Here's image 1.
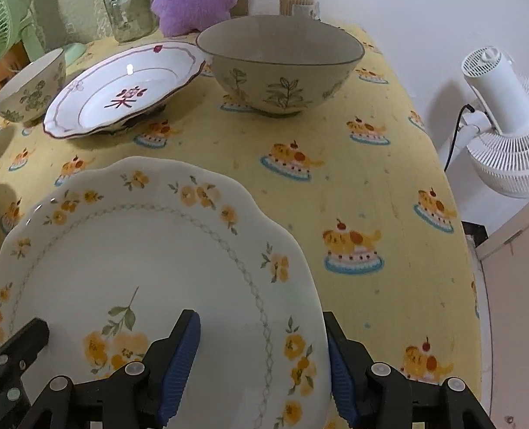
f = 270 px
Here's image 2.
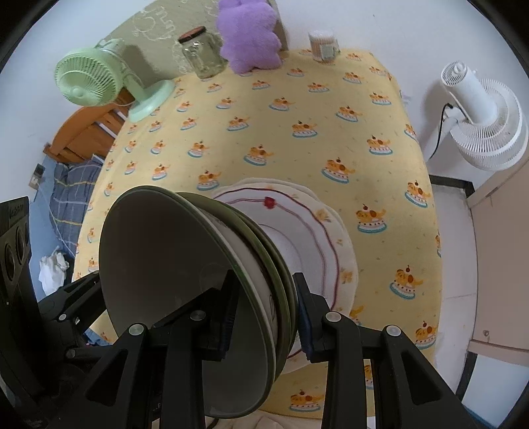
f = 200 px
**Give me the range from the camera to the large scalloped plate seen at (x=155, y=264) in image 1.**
14 centimeters

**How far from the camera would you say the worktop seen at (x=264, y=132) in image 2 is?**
30 centimeters

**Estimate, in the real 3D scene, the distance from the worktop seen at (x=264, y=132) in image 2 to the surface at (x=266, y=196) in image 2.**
15 centimeters

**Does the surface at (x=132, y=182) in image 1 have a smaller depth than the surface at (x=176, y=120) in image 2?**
yes

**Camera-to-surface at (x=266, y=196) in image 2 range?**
20 centimeters

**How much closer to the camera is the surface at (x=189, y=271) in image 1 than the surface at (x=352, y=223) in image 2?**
9 centimeters

